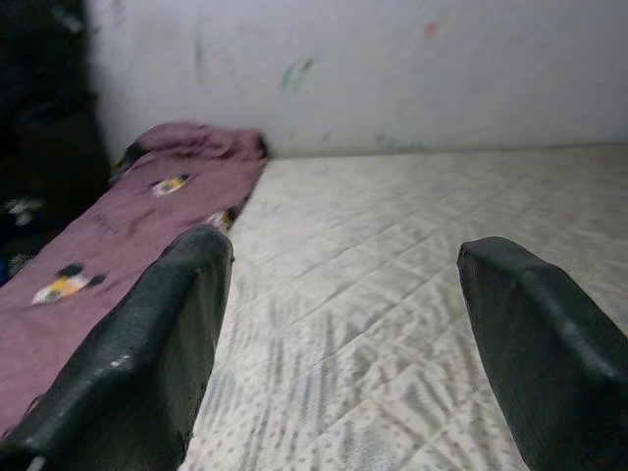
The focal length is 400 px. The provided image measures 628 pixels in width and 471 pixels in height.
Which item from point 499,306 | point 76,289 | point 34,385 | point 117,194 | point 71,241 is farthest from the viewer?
point 117,194

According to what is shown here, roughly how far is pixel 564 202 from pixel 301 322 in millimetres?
779

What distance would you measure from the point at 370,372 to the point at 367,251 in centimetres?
32.7

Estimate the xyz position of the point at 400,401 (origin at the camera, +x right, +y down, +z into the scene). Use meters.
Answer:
(0.121, 0.237, 0.551)

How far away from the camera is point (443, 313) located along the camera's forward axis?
0.70 metres

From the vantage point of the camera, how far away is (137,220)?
103.4cm

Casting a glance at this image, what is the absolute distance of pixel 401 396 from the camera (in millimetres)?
557

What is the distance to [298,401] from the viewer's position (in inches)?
22.17

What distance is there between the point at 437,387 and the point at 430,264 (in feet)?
1.00

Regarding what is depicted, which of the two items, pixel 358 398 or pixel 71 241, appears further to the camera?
pixel 71 241

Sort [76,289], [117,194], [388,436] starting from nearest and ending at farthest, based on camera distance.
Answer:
[388,436] → [76,289] → [117,194]

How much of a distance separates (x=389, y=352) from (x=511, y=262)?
0.58m

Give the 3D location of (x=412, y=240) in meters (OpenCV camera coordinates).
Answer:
(0.224, 0.024, 0.907)

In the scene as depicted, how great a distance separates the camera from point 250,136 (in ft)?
4.34

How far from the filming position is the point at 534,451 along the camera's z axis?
0.07 metres

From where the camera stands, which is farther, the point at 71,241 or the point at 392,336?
the point at 71,241

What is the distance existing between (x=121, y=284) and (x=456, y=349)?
64.2 centimetres

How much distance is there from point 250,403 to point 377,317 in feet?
0.84

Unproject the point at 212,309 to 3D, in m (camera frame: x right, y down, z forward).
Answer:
(-0.021, 0.017, 0.084)

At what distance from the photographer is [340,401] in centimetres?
55.8

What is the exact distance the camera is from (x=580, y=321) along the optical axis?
64 millimetres

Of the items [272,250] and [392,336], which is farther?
[272,250]

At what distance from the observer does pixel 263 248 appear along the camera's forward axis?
92.0 centimetres
